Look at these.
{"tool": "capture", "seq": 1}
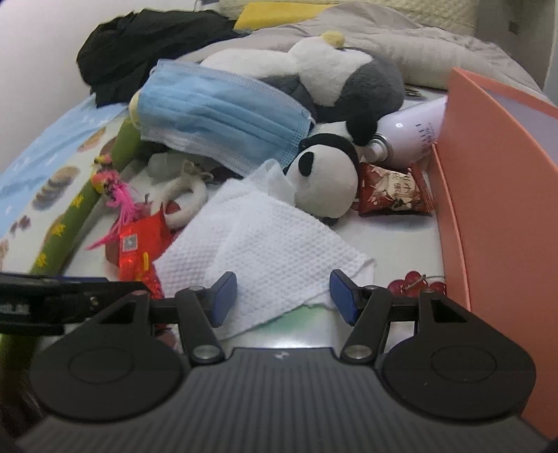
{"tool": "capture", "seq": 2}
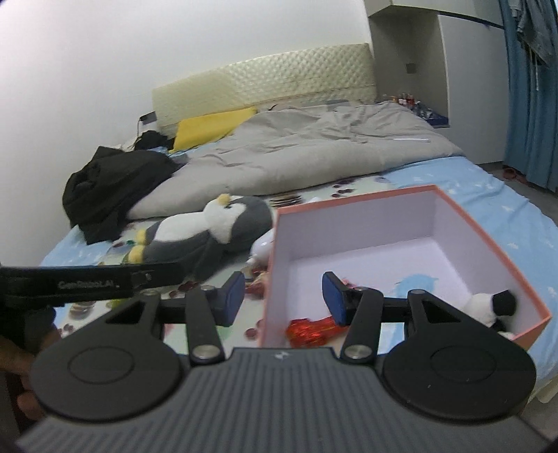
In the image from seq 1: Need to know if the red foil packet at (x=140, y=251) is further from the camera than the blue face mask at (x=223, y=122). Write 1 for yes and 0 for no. 0
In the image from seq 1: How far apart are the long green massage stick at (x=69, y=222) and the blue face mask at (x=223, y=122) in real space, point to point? 0.182 metres
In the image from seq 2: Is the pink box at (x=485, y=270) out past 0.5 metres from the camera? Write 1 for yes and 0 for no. 0
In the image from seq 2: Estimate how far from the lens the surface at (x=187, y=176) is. 0.929 metres
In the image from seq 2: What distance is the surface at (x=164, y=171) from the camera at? 0.976 metres
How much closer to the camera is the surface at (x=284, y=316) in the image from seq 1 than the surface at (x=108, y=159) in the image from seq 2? 0.719 metres
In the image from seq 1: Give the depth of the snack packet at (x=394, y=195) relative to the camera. 0.202 metres
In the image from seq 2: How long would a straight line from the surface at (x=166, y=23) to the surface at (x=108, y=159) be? 1.544 metres
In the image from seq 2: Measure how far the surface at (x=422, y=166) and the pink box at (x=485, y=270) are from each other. 0.574 metres
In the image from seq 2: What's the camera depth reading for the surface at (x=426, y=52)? 1.472 metres
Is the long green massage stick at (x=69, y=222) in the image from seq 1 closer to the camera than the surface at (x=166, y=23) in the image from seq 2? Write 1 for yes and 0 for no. 1
